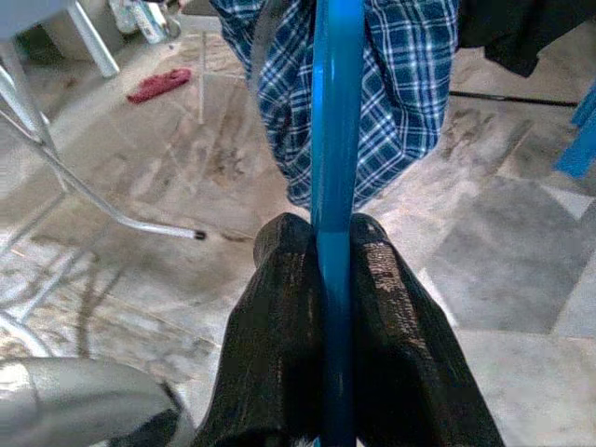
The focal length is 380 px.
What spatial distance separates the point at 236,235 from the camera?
1.020 m

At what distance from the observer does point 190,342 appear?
2.835 feet

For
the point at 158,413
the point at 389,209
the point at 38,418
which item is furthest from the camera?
the point at 389,209

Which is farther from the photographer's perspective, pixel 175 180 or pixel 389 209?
pixel 175 180

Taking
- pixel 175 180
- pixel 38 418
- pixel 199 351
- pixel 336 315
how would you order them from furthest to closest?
pixel 175 180 → pixel 199 351 → pixel 38 418 → pixel 336 315

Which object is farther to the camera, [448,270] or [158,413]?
[448,270]

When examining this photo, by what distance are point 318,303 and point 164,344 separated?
0.904 m

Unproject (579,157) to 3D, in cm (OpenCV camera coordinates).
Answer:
(65.7, -14.8, 87.9)

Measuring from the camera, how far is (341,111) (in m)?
0.070

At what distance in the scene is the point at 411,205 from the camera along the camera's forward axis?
3.313ft

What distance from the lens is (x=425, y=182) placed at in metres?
1.049

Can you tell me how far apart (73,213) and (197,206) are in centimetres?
40.9

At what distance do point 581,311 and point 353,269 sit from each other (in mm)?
962

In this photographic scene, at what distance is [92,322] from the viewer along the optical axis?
36.45 inches

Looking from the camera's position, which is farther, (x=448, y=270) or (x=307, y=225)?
(x=448, y=270)

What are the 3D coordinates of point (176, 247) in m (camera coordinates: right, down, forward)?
(-0.335, 0.072, 1.025)

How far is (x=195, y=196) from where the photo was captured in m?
1.126

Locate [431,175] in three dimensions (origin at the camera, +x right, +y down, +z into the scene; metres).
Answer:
(0.374, -0.128, 1.062)

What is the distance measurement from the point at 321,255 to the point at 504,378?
84.1 cm

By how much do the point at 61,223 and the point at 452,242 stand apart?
112.5cm

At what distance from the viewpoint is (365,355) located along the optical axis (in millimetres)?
65

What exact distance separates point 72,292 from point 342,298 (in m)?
1.116

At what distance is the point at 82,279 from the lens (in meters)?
1.007
